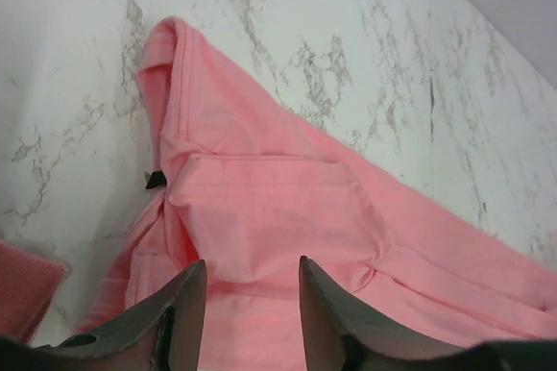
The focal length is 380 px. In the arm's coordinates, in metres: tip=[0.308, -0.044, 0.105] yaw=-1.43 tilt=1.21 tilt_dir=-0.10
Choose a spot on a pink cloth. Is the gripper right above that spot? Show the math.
Pink cloth: pixel (265, 191)
Going straight down, the gripper lands at: (167, 287)
Offset right in the image ~ 0.060 m
Offset up in the image ~ 0.067 m
Image right, in the arm's axes = (cos(yaw), sin(yaw)) = (cos(-1.43), sin(-1.43)) = (0.140, -0.990)
Image up, in the arm's axes = (-sin(yaw), cos(yaw)) = (0.990, 0.140)
Move = offset right * image right + offset up * image up = 0.060 * (0.140, -0.990) + 0.067 * (0.990, 0.140) = (0.075, -0.050) m
New position = tip + move = (0.308, -0.044) + (0.075, -0.050) = (0.383, -0.094) m
Distance to move = sqrt(0.075**2 + (-0.050)**2) = 0.090 m
Lined up (within 0.02 m)? 0.090 >= 0.02, so no
